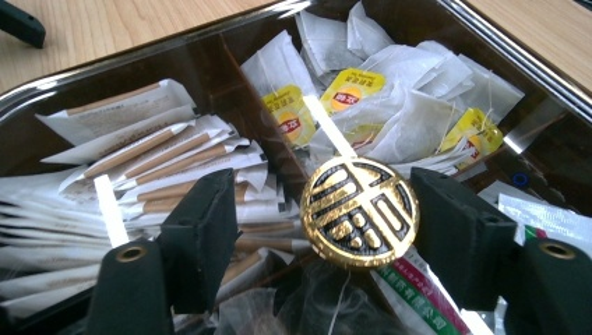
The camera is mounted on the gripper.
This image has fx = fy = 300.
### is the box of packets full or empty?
full of packets

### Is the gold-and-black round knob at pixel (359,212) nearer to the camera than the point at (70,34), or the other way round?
gold-and-black round knob at pixel (359,212)

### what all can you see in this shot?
A divided box with a clear lid and a gold knob, holding white paper packets, tea bags with yellow tags and some other wrapped packets, with black gripper fingers in front.

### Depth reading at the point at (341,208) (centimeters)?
9.1

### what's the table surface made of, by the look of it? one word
Wood

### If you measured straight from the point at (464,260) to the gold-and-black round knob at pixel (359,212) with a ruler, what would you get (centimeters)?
2.9

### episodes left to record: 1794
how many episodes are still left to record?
There are 1794 episodes left to record.

